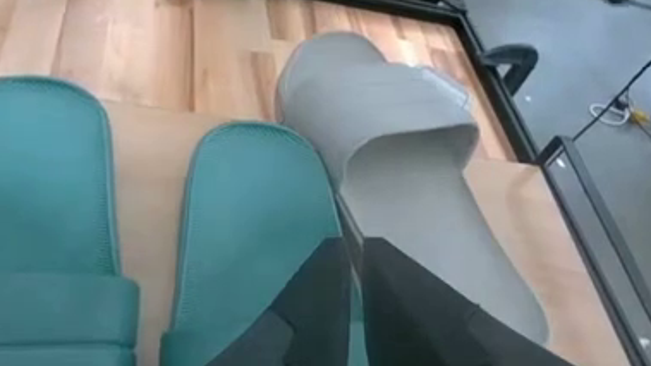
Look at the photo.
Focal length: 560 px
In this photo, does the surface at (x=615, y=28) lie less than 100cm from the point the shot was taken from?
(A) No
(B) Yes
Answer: A
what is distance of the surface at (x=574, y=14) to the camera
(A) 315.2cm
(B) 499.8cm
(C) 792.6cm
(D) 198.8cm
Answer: A
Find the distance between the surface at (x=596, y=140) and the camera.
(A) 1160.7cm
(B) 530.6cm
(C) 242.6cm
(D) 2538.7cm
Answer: C
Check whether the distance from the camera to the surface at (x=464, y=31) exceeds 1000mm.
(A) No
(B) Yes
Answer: A
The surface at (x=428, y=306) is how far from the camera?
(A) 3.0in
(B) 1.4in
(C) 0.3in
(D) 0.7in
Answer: A
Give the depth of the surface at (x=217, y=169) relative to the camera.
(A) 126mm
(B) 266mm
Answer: B
